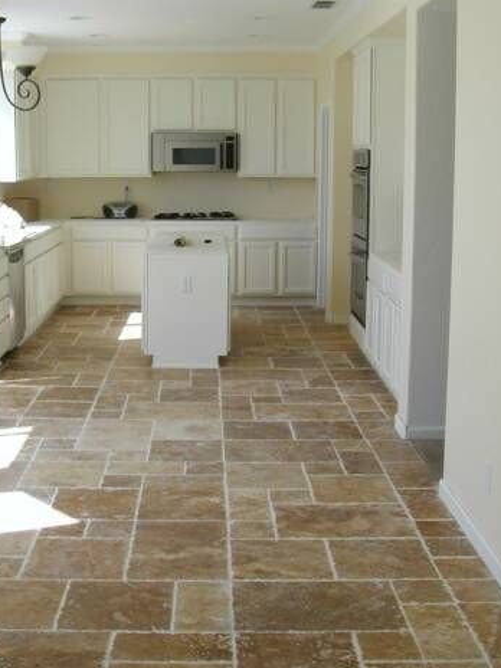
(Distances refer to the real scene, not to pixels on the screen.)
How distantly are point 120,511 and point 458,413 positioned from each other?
1592 mm

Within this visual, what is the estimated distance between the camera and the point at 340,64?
9.02 m

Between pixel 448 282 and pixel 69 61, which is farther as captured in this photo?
pixel 69 61

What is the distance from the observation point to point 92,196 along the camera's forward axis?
35.7 ft

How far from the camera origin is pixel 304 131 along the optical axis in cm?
1044

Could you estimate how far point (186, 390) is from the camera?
698cm

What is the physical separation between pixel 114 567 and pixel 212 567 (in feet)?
1.27

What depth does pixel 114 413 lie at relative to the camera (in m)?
6.35

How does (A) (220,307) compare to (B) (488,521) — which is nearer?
(B) (488,521)

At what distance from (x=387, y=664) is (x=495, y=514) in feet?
3.07

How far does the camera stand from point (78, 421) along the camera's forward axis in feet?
20.2

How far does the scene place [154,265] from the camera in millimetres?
7635

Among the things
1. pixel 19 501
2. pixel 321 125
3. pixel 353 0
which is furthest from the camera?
pixel 321 125

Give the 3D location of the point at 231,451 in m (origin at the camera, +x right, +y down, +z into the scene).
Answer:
(-0.11, 0.65, 5.63)

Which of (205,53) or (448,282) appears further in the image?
(205,53)

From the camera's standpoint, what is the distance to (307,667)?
3280 mm

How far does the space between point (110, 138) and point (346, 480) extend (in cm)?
624

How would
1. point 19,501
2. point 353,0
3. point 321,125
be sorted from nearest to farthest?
point 19,501 < point 353,0 < point 321,125

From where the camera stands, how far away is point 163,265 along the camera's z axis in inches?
301

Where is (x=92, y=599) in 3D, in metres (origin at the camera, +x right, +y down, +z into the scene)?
(-0.58, 0.97, 3.75)

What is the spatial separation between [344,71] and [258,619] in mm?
6450

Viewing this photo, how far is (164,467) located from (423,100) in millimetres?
2392

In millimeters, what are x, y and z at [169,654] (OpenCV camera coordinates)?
(-267, 1047, 3351)
